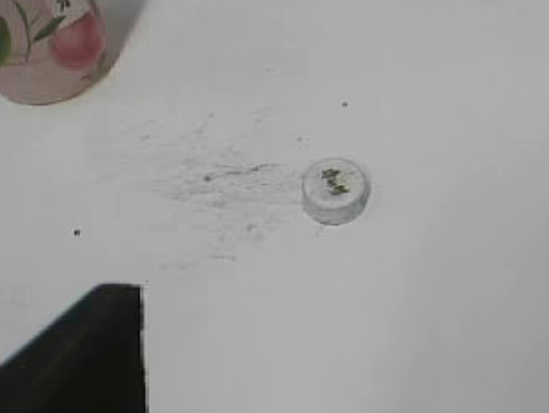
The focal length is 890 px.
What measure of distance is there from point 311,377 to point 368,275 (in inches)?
1.98

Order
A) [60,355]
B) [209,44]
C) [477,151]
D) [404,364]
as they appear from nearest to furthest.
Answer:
[60,355] < [404,364] < [477,151] < [209,44]

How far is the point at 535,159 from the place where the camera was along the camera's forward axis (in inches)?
15.80

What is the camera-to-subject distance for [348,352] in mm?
362

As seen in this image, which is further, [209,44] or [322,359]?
[209,44]

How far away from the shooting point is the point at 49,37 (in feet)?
1.384

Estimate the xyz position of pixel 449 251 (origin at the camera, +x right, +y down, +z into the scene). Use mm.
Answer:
(76, 20, 381)

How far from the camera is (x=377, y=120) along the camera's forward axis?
1.394ft

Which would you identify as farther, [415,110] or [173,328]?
[415,110]

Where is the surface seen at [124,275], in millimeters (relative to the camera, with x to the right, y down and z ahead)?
(-63, 29, 394)

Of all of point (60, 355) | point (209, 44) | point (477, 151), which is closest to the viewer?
point (60, 355)

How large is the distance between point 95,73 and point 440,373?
0.226m

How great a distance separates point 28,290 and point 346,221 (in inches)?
5.39

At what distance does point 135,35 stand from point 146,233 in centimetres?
12.3

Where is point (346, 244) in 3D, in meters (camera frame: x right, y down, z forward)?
(0.031, 0.017, 0.390)

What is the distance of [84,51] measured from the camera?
44.0 cm

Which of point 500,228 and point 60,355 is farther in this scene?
point 500,228

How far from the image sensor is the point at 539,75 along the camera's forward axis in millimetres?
428

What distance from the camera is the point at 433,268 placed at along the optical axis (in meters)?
0.378

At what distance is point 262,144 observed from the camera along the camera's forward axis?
42.5cm

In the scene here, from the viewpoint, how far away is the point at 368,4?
46.8cm

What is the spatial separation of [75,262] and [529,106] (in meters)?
0.220

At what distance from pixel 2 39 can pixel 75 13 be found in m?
0.034
